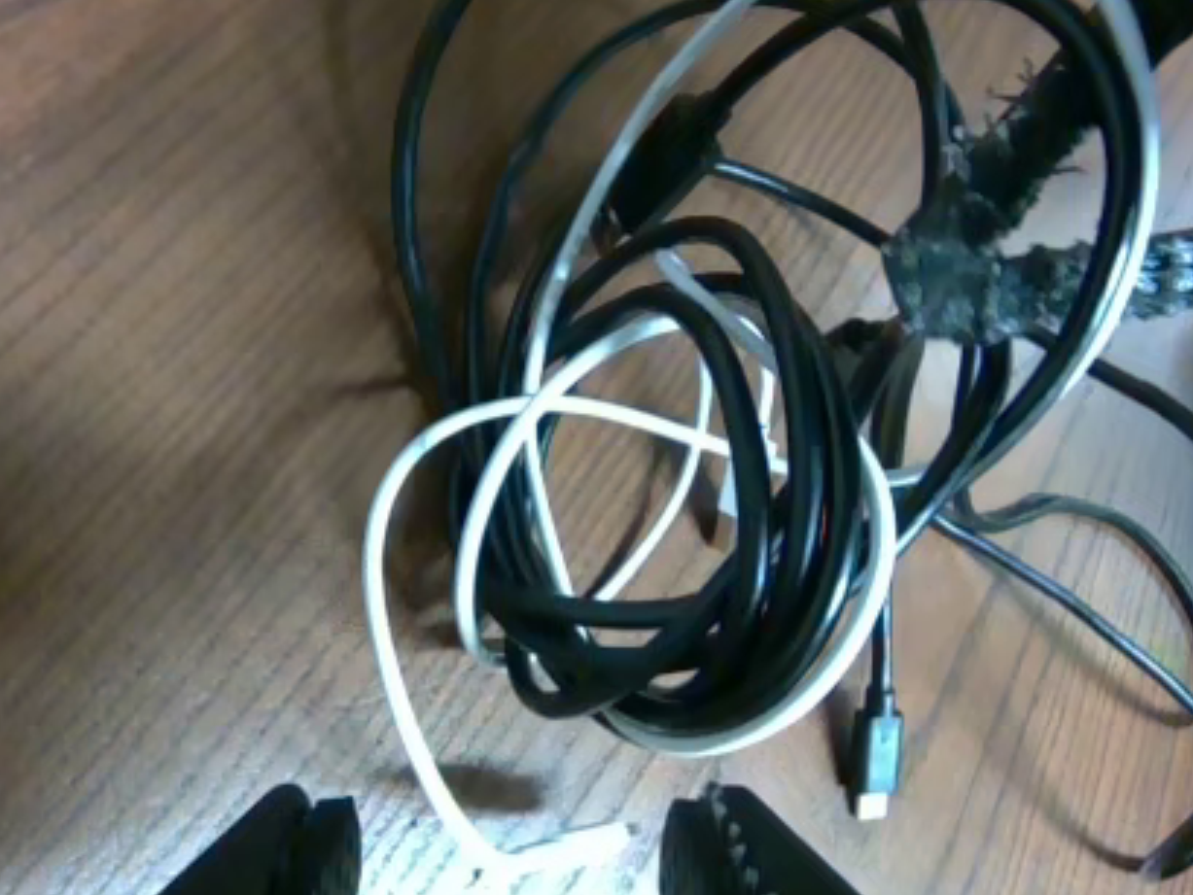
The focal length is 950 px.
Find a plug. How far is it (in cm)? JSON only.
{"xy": [879, 721], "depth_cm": 23.0}
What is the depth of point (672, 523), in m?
0.219
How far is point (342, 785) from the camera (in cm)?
17.0
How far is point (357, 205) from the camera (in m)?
0.192
